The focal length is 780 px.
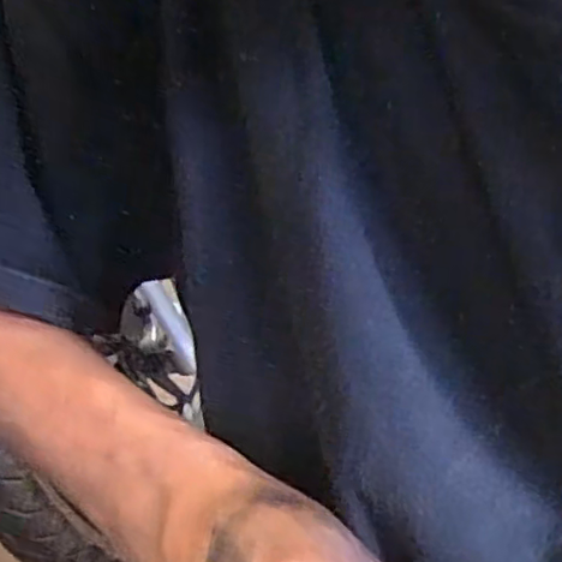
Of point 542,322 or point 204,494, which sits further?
point 204,494

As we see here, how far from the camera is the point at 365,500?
0.24 meters

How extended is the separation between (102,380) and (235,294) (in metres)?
0.08

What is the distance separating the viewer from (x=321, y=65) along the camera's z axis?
214mm

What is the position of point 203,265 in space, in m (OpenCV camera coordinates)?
(-0.025, -0.004, 0.255)

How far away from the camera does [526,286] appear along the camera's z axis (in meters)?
0.20

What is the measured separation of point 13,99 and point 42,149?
21mm

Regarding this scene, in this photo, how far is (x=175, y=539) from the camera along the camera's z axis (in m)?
0.23

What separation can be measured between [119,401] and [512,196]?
161mm

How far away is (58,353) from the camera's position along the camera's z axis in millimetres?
312

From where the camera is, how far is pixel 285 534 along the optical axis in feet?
0.68

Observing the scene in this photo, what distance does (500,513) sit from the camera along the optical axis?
247mm

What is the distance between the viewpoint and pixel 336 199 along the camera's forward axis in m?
0.22

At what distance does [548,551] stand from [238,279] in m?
0.14

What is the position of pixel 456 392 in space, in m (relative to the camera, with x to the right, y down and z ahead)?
(0.054, 0.035, 0.241)

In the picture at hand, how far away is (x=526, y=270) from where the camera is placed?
0.657 feet

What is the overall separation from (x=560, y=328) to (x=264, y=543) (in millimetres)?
96

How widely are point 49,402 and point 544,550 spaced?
18.8 centimetres

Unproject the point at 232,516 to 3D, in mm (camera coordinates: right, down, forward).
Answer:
(-14, 69, 222)
